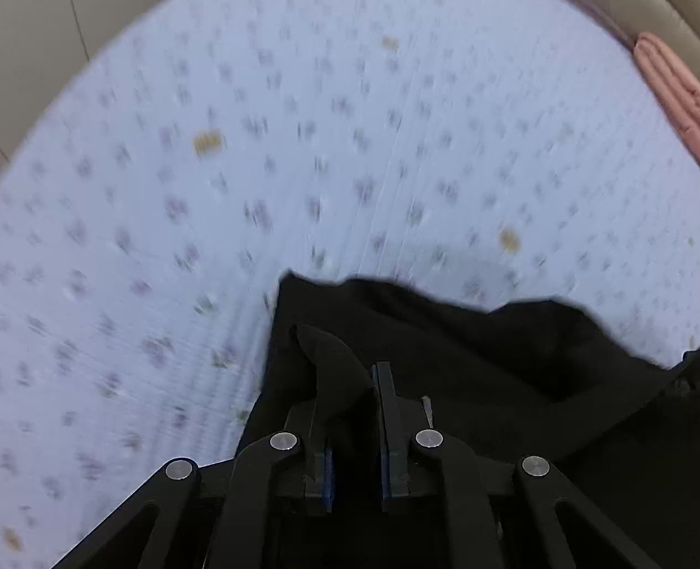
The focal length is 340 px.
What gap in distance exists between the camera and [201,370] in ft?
0.515

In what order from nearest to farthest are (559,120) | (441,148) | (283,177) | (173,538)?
(173,538), (283,177), (441,148), (559,120)

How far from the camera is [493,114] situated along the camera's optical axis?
0.280 m

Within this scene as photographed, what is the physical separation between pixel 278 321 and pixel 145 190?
0.118 m

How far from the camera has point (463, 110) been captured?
0.269 m

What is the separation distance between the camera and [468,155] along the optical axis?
0.814 feet

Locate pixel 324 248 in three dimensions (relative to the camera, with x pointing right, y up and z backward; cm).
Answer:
(-1.4, 2.1, -19.3)

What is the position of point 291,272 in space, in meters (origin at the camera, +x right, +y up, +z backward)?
(-0.032, 0.007, -0.184)

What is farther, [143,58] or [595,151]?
[595,151]

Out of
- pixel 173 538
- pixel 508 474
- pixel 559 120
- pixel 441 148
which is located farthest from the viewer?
pixel 559 120

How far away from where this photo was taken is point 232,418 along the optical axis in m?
0.153

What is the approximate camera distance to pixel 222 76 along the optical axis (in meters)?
0.220

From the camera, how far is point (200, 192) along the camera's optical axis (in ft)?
0.611

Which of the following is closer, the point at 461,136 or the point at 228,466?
the point at 228,466

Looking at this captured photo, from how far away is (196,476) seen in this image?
6.4 cm

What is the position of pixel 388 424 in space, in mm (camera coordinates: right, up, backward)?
(10, -36, -83)

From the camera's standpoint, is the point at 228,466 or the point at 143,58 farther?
the point at 143,58

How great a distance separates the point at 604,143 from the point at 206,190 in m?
0.479

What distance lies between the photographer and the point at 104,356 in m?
0.145

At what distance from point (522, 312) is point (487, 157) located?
14.2cm

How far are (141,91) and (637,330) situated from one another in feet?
1.598

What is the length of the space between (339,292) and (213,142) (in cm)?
13.1

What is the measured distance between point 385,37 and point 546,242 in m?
0.257
